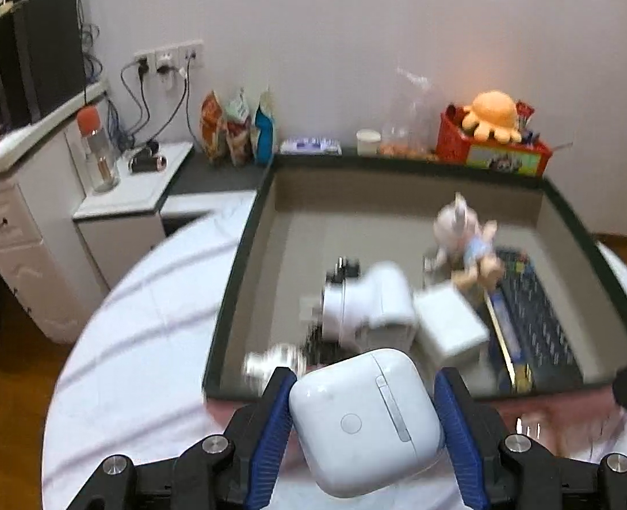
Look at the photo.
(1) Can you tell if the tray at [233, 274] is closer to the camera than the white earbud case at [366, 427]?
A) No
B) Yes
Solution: A)
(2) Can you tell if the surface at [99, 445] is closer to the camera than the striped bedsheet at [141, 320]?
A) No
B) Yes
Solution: B)
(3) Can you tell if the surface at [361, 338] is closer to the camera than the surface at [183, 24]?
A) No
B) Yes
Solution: B)
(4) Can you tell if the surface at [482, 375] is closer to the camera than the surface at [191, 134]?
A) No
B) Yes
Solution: B)
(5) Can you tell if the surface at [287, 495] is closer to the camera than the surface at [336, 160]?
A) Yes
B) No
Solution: A)
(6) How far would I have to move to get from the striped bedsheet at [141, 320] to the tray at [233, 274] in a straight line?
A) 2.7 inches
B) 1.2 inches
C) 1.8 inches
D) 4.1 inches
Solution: D)
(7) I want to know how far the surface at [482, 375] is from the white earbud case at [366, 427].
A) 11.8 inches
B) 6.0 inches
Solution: B)
